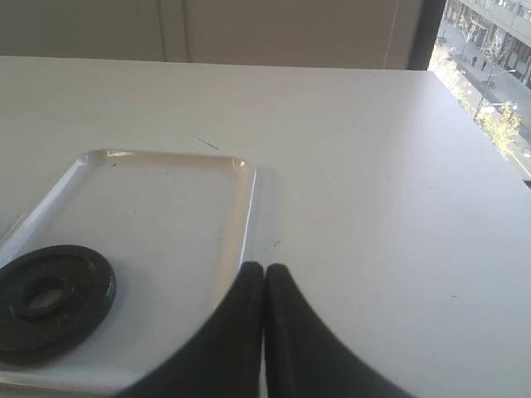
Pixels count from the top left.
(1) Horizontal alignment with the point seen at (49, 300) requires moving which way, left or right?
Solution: Left.
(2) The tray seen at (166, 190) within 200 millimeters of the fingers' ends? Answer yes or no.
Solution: No.
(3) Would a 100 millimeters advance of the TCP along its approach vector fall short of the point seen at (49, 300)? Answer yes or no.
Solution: Yes.
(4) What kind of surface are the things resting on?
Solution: They are resting on a pale, smooth tabletop.
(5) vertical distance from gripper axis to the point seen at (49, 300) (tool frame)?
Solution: Down 114 millimeters.
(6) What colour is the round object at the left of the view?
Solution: The round object is black.
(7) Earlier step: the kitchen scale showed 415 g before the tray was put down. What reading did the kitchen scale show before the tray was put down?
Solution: 415 g
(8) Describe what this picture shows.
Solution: A shallow tray with a round object in it sits on a table, with a gripper reaching in from the bottom edge.
